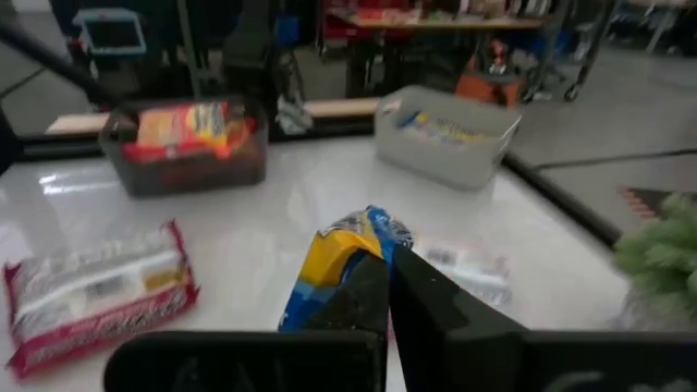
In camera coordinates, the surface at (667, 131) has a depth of 287.1 centimetres.
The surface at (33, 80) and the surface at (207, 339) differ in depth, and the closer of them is the surface at (207, 339).
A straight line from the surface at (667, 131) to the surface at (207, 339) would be 391.0 centimetres long.
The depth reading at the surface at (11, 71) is 285.7 centimetres.
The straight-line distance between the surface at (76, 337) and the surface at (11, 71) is 382.7 centimetres.
